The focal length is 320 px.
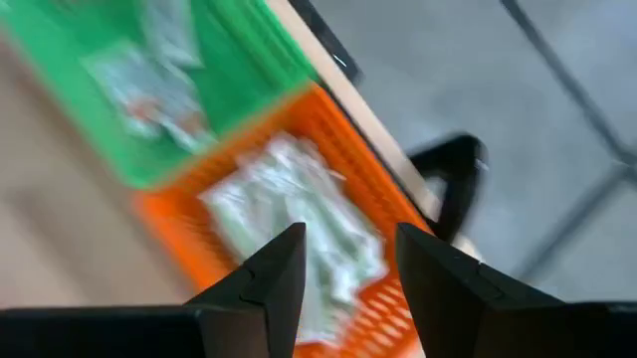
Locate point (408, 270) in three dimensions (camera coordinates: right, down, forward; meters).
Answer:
(0.024, 0.026, 0.091)

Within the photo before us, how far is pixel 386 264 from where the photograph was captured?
20.1cm

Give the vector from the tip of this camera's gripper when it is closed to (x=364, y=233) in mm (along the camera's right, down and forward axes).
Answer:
(13, 13, 81)

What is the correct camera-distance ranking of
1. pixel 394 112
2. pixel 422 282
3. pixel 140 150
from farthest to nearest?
pixel 394 112
pixel 140 150
pixel 422 282

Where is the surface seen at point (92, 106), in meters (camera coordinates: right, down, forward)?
(-0.128, -0.040, 0.176)

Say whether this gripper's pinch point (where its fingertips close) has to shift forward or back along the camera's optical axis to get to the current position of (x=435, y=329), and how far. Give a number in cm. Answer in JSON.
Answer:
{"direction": "back", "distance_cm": 3.3}

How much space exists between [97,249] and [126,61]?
121mm

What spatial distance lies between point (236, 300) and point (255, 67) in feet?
0.639

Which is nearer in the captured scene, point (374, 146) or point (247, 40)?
point (247, 40)

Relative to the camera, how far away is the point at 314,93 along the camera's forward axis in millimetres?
180

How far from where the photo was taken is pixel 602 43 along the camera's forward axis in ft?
4.805

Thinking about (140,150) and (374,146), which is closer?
(140,150)

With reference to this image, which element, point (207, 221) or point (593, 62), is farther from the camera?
point (593, 62)

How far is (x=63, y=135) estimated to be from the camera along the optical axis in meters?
0.201

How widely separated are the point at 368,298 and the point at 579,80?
170.5cm

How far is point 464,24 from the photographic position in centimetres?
131.3

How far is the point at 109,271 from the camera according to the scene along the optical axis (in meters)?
0.196

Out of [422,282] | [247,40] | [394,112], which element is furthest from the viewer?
[394,112]

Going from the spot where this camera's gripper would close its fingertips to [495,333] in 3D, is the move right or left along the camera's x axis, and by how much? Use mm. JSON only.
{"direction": "right", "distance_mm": 18}

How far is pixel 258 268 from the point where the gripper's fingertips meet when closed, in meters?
0.045

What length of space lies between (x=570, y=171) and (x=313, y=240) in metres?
1.539

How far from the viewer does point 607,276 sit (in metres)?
1.296

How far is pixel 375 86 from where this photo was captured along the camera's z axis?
1190 millimetres

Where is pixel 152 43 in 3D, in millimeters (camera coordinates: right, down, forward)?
(-114, -91, 213)

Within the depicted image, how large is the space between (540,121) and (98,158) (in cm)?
154.9

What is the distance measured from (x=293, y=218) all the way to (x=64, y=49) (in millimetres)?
182

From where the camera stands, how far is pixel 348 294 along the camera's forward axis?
0.179 meters
